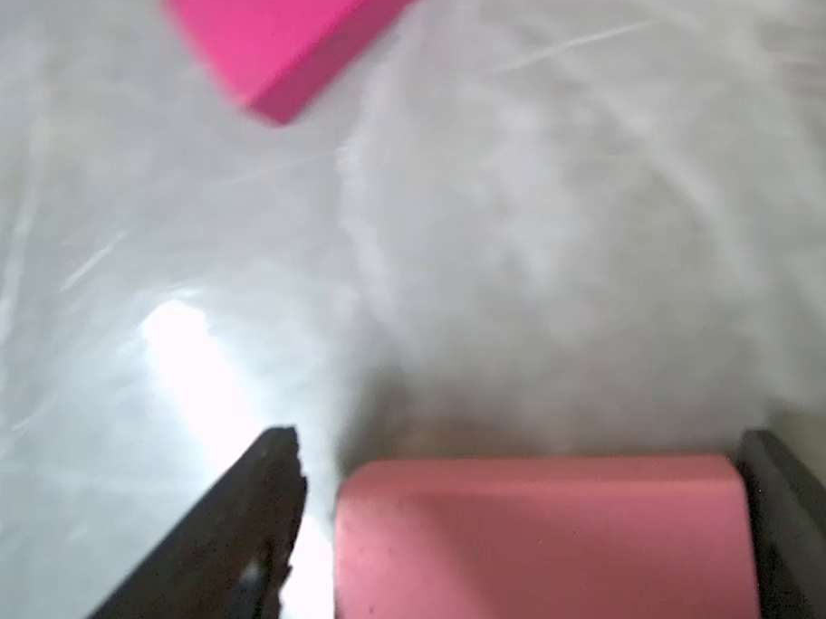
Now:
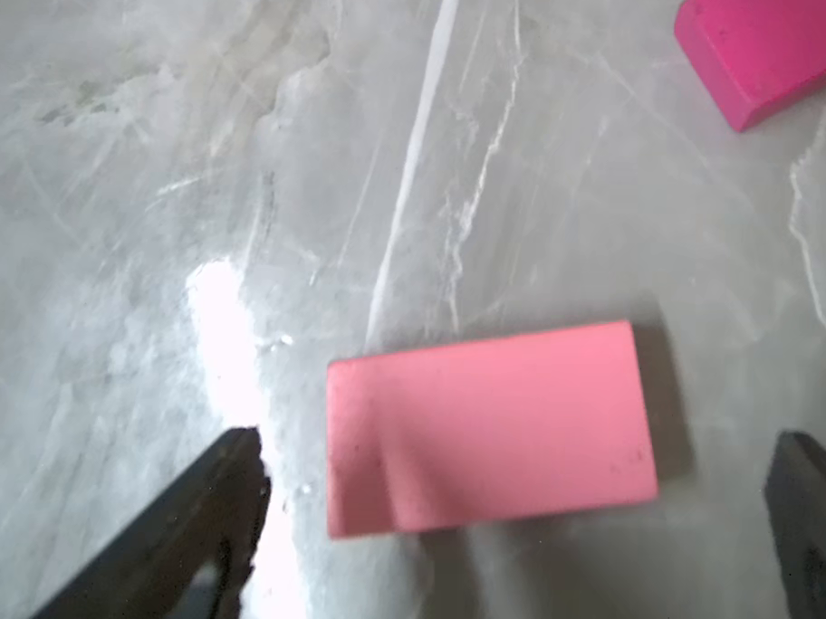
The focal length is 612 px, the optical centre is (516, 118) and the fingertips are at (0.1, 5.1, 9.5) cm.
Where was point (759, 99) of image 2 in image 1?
[251, 94]
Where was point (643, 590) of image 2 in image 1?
out of view
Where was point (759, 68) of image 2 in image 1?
[248, 55]
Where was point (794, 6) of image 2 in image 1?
out of view
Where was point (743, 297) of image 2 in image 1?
[303, 320]
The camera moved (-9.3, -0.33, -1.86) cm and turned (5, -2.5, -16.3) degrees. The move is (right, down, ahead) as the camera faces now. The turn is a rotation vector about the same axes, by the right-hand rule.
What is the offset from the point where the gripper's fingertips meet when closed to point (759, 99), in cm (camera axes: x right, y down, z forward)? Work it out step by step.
Match in image 1: (251, 94)
Lens distortion: small
Corrected for the turn = (251, 94) rotated by (-5, 2.5, 16.3) degrees = (292, 79)
Parallax in x = 292 - 759 = -467 px
Pixels from centre = 292 - 516 = -224 px
Depth = (focal length * move right - pixels from centre * move ahead) / parallax = (612 * (-9.3) - (-224) * (-1.86)) / (-467) = (-5691.6 - 416.64) / (-467) = -6108.24 / (-467) = 13.1 cm
Right of the camera = (x - centre x) * depth / focal length = (759 - 516) * 13.1 / 612 = 5.2 cm
Down from the camera = (y - centre y) * depth / focal length = (99 - 118) * 13.1 / 612 = -0.4 cm
From the fingertips = (right, down, depth) - fingertips = (5.2, -0.4, 13.1) - (0.1, 5.1, 9.5) = (5.1, -5.5, 3.6) cm
Would closing now pinch that exact spot? no
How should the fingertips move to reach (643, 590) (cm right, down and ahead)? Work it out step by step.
Match in image 1: out of view, so can't triangulate
Estimated depth: about 11.6 cm
Right of the camera: about 2.4 cm
Down from the camera: about 8.4 cm
From the fingertips = (right, down, depth) - fingertips = (2.4, 8.4, 11.6) - (0.1, 5.1, 9.5) = (2.3, 3.3, 2.1) cm
Would closing now pinch that exact spot? no
